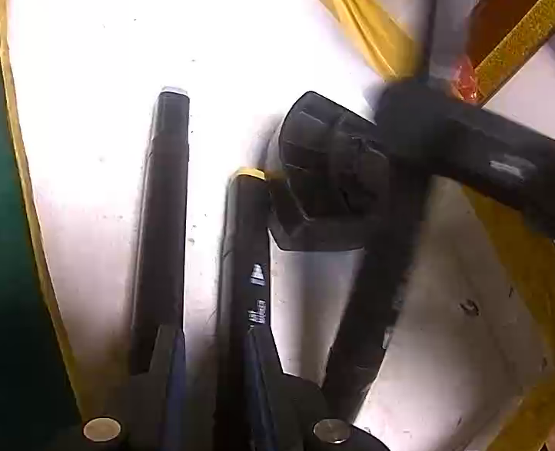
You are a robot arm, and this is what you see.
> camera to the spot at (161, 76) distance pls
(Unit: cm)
Looks like 19.0 centimetres.
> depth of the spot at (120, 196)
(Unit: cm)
Estimated at 15.7 centimetres.
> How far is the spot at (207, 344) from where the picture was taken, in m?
It's about 0.144 metres away.
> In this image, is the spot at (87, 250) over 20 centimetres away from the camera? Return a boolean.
false
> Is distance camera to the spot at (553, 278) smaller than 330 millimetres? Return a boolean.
true
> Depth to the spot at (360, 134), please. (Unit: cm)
Depth: 19.2 centimetres.
